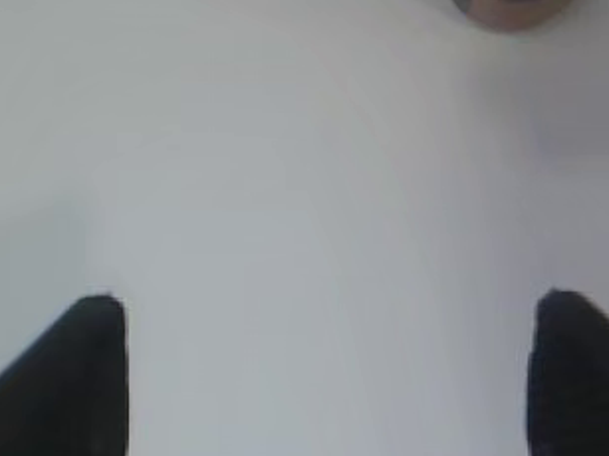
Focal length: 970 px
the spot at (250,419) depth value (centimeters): 35.8
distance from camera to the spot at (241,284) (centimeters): 36.8
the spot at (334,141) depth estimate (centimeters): 37.5
